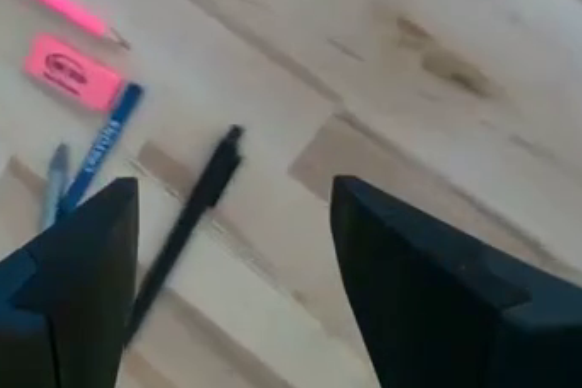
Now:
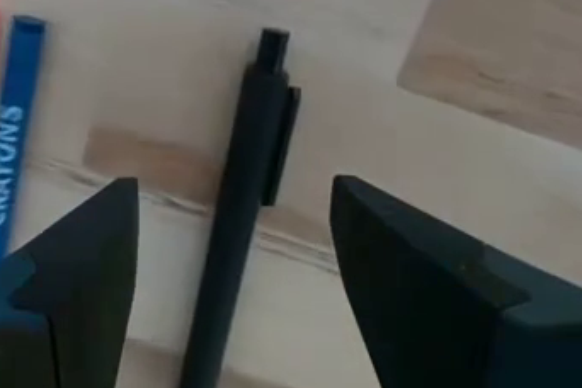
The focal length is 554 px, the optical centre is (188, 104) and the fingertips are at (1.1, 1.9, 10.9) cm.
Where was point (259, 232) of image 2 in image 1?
[203, 219]
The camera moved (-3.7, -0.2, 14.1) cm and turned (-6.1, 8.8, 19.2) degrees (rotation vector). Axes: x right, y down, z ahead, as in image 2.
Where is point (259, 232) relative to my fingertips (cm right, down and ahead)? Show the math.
Same point in image 1: (203, 219)
Lens distortion: small
With the camera's turn undone = (203, 219) rotated by (6.1, -8.8, -19.2) degrees = (146, 163)
Parallax in x = 146 - 259 = -113 px
Pixels from centre = 146 - 188 = -42 px
Depth = (focal length · move right - pixels from centre · move ahead) / parallax = (554 · (-3.7) - (-42) · 14.1) / (-113) = (-2049.8 - (-592.2)) / (-113) = -1457.6 / (-113) = 12.9 cm
Right of the camera = (x - centre x) · depth / focal length = (259 - 188) · 12.9 / 554 = 1.7 cm
Down from the camera = (y - centre y) · depth / focal length = (232 - 104) · 12.9 / 554 = 3.0 cm
From the fingertips = (right, down, depth) - fingertips = (1.7, 3.0, 12.9) - (1.1, 1.9, 10.9) = (0.6, 1.1, 2.0) cm
Between the fingers? maybe
